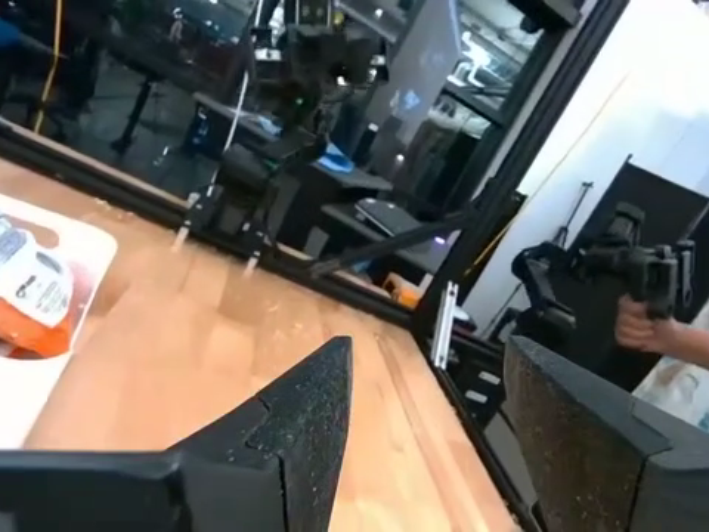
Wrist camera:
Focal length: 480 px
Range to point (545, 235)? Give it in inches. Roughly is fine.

The depth is 133 in.

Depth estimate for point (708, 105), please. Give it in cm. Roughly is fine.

Point (708, 105) sits about 296 cm away.

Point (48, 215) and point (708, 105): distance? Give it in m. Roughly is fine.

roughly 3.75 m

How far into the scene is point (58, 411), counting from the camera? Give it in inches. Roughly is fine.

About 13 in.

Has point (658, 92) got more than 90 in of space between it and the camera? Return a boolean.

True

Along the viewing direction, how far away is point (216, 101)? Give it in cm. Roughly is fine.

Roughly 121 cm from the viewpoint.

